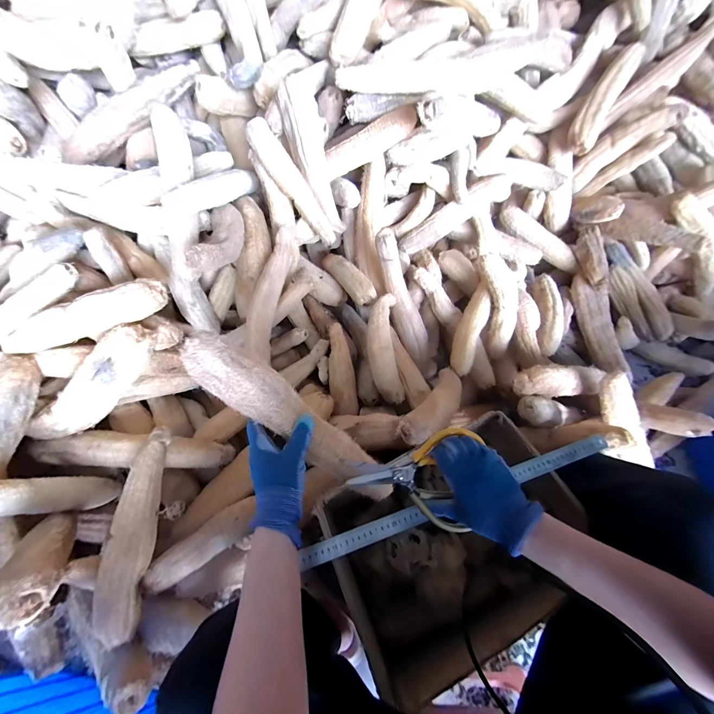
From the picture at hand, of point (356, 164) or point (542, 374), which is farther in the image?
point (356, 164)

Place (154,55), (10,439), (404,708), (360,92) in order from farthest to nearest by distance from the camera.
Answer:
(154,55), (360,92), (10,439), (404,708)

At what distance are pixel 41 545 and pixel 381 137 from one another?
1123 millimetres

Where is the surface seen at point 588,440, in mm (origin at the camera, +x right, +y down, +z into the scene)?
(433, 157, 579)

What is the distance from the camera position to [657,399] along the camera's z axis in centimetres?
83.9

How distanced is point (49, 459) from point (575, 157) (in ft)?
5.62

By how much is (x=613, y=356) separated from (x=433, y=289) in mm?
566

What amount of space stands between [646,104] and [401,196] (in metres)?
0.98

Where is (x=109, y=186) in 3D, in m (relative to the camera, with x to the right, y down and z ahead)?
(-0.573, -0.394, 0.717)

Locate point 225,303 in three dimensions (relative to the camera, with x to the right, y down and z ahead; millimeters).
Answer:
(-388, -157, 912)

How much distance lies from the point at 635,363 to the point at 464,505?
1126 millimetres

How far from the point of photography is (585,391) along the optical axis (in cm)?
79.8

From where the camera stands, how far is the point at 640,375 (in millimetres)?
1053

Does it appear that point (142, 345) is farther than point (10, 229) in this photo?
No

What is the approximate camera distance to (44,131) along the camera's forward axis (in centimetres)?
94.9

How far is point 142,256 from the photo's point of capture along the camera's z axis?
2.602ft

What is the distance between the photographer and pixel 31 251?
28.18 inches

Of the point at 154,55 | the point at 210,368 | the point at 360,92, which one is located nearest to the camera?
the point at 210,368

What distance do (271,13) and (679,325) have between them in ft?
5.23

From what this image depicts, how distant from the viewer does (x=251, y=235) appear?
2.704 feet

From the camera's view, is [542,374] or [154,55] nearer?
[542,374]

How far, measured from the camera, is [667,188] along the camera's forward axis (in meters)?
1.16

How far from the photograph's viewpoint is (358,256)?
0.95 m
